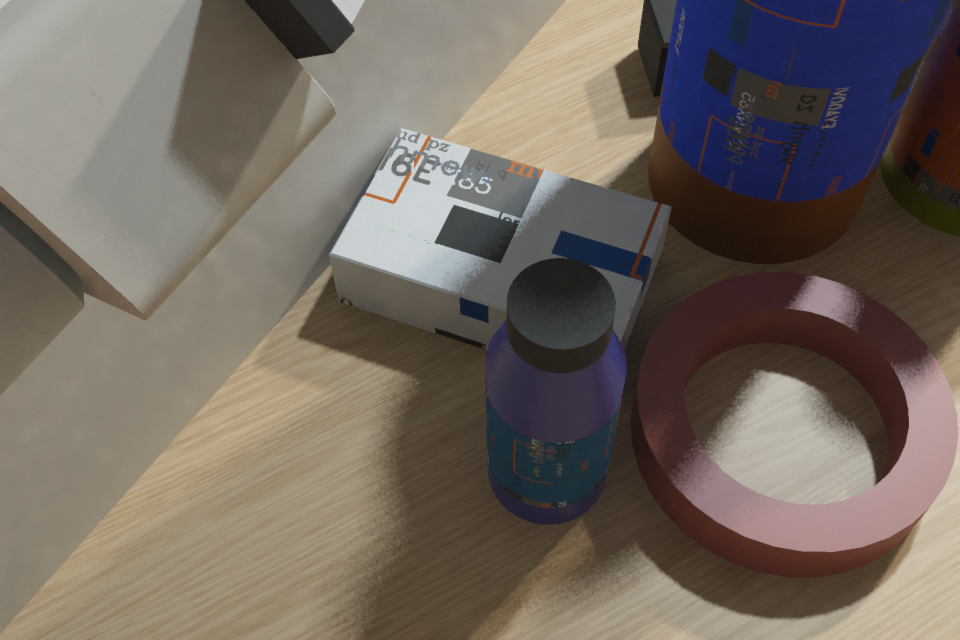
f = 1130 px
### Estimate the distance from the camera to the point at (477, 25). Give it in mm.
about 461 millimeters

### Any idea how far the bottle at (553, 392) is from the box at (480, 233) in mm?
about 113 millimeters

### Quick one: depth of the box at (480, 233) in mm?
about 416 millimeters

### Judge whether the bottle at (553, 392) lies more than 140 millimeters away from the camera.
yes

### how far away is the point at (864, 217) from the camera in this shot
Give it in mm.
about 458 millimeters

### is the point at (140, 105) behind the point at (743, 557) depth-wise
no

